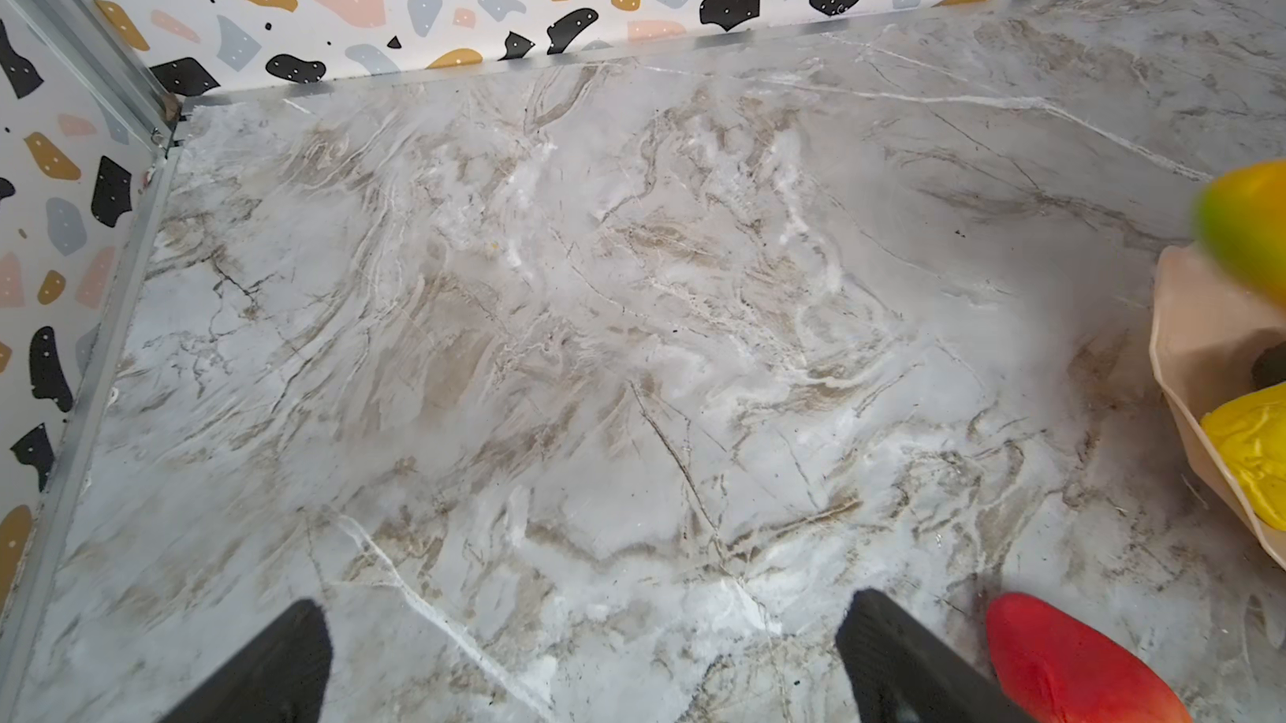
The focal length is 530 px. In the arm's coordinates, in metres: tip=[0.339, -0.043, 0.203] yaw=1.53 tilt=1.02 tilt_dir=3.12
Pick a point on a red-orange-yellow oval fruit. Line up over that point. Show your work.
Red-orange-yellow oval fruit: pixel (1090, 691)
Going straight down, the gripper lands at: (592, 660)
Error right in the picture ≈ 0.203 m
Error up in the picture ≈ -0.014 m
Picture right, in the arm's axes = (cos(yaw), sin(yaw)) = (cos(1.53), sin(1.53)) = (0.041, 0.999)
Picture up, in the arm's axes = (-sin(yaw), cos(yaw)) = (-0.999, 0.041)
Move = error right · picture right + error up · picture up = 0.203 · (0.041, 0.999) + (-0.014) · (-0.999, 0.041) = (0.022, 0.202) m
Target = tip + move = (0.339, -0.043) + (0.022, 0.202) = (0.361, 0.159) m
Distance to move = √(0.022² + 0.202²) = 0.203 m
Already lined up (within 0.02 m)? 0.203 ≥ 0.02, so no
